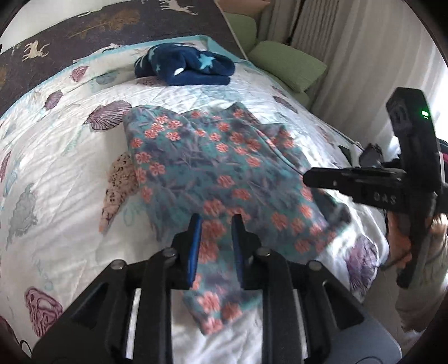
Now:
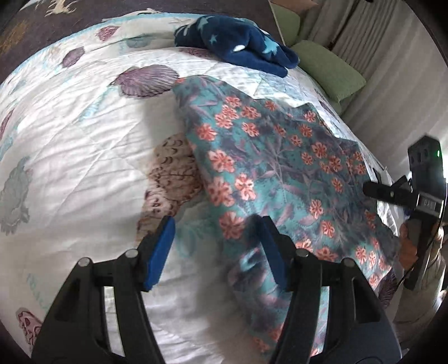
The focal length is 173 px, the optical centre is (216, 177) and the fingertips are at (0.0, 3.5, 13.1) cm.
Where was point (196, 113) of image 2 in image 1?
[132, 133]
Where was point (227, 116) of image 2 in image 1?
[154, 130]
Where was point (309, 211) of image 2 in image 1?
[217, 182]
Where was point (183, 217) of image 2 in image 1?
[128, 201]
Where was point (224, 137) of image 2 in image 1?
[148, 144]
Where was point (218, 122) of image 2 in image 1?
[146, 135]
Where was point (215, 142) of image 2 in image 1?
[140, 148]
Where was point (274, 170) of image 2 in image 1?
[184, 160]
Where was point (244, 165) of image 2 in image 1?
[158, 158]
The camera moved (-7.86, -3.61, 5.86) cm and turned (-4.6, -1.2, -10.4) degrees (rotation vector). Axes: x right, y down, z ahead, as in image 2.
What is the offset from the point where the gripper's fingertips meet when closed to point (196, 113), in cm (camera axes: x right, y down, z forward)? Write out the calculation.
In image 1: (132, 133)
Lens distortion: too large to triangulate
Estimated depth ≈ 14.7 cm
Right of the camera ≈ -1.8 cm
Down from the camera ≈ -5.7 cm
Offset = (right, down, depth) − fingertips = (-1.8, -5.7, 14.7) − (0.0, 3.5, 13.1) = (-1.8, -9.2, 1.6) cm
Between the fingers? no
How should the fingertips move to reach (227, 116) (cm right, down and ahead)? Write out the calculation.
In image 1: (154, 130)
Lens distortion: too large to triangulate
Estimated depth ≈ 15.8 cm
Right of the camera ≈ 1.0 cm
Down from the camera ≈ -5.8 cm
Offset = (right, down, depth) − fingertips = (1.0, -5.8, 15.8) − (0.0, 3.5, 13.1) = (1.0, -9.3, 2.7) cm
Between the fingers? no
